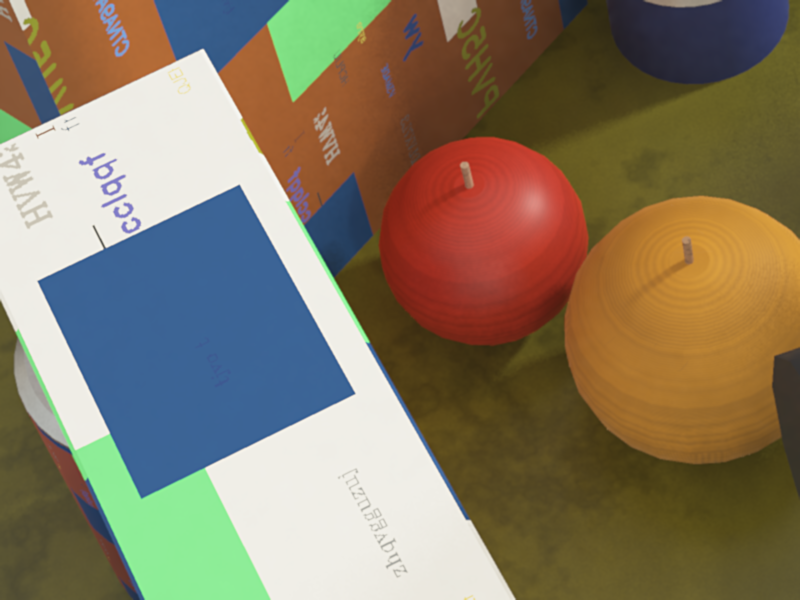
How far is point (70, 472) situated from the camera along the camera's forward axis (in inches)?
28.88

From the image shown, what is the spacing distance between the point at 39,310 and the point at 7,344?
36.7cm

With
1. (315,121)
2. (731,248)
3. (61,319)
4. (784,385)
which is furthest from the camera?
(315,121)

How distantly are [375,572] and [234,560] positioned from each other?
2.6 centimetres

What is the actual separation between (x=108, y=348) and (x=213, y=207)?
3.6 cm

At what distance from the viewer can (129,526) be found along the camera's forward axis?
0.477 meters

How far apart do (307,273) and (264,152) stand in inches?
11.65

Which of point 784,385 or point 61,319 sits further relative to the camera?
point 784,385

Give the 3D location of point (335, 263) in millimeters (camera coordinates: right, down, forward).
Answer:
(-21, -12, 858)

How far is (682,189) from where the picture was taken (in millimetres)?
859

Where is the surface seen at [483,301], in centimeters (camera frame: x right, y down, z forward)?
(2.5, 0.0, 79.7)

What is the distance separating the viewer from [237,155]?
1.707 feet

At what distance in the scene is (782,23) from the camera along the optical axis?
0.883 m

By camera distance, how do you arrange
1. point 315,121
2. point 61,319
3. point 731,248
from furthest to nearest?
point 315,121
point 731,248
point 61,319

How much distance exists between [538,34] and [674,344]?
17.7 centimetres

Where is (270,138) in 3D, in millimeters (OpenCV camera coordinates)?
(-38, -48, 793)

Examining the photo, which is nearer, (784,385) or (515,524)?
(784,385)

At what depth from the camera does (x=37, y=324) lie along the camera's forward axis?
506 millimetres

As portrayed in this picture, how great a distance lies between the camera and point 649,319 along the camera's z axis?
2.465 feet

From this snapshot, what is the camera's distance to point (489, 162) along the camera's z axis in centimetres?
80.5

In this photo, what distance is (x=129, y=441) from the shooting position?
48.7cm

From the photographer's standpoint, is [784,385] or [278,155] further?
[278,155]

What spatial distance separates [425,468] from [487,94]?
42.1 cm
